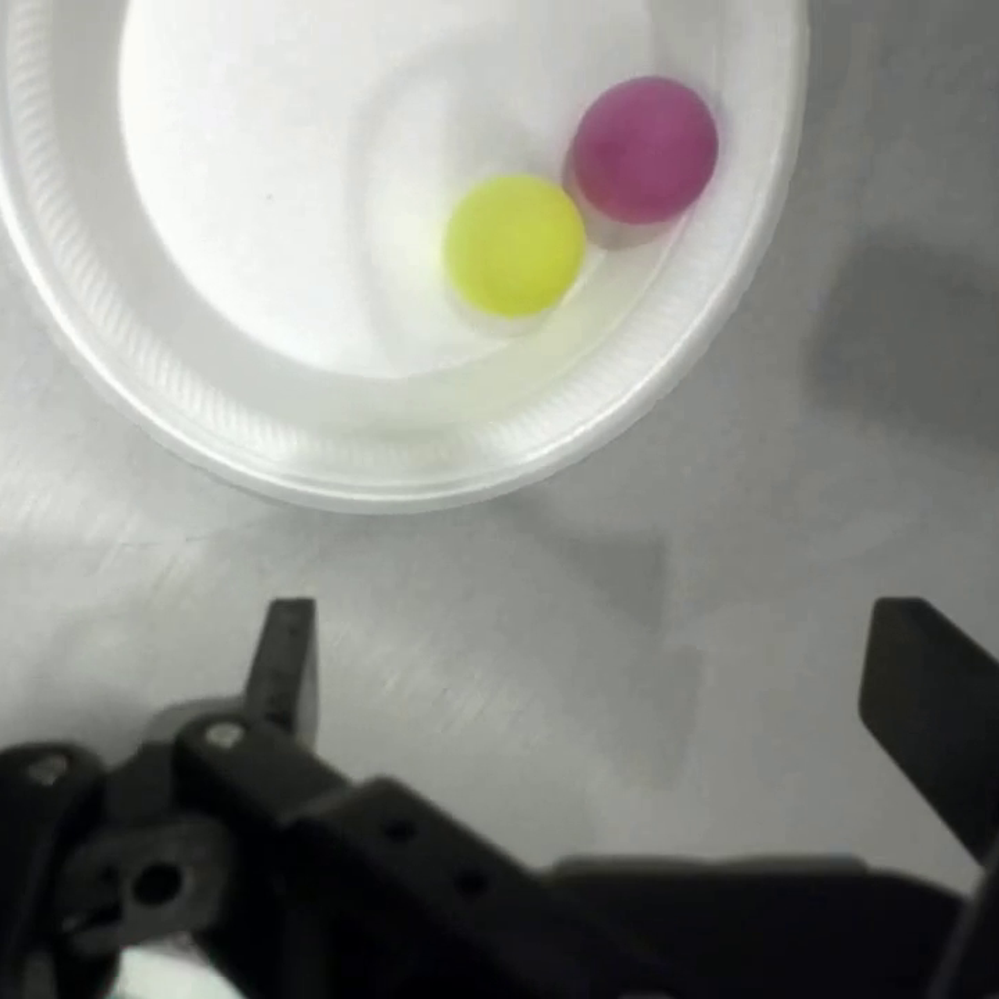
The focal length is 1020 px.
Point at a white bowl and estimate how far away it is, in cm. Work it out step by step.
Location: (235, 150)
Opposite edges: (18, 255), (761, 255)
Size in pixels = 761 − 18 = 743 px
Actual size ≈ 21.0 cm
Distance = focal length × actual size ÷ size in pixels = 1020 × 21.0 ÷ 743 = 28.8 cm
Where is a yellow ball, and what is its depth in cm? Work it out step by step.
Location: (518, 237)
Opposite edges: (514, 176), (514, 315)
Size in pixels = 315 − 176 = 139 px
Actual size ≈ 3.8 cm
Distance = focal length × actual size ÷ size in pixels = 1020 × 3.8 ÷ 139 = 27.9 cm
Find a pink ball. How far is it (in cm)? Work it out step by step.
Location: (647, 133)
Opposite edges: (582, 119), (706, 181)
Size in pixels = √((706 − 582)² + (181 − 119)²) = 139 px
Actual size ≈ 3.9 cm
Distance = focal length × actual size ÷ size in pixels = 1020 × 3.9 ÷ 139 = 28.6 cm
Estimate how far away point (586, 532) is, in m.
0.354
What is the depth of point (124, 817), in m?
0.110
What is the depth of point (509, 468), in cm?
31.5
